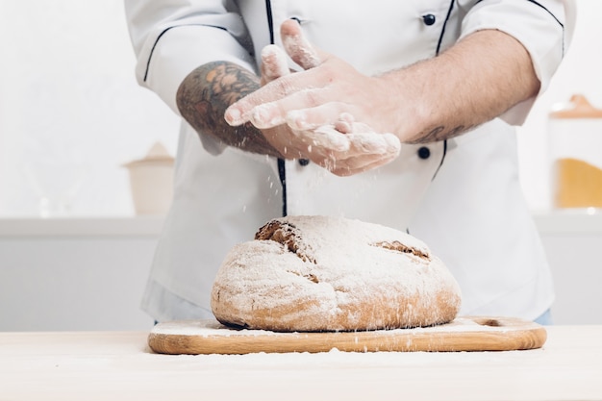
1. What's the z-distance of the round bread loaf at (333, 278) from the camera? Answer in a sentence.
It's about 1.30 metres away.
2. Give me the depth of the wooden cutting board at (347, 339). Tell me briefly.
1.24 metres or so.
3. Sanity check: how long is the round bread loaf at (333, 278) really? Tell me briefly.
0.24 metres end to end.
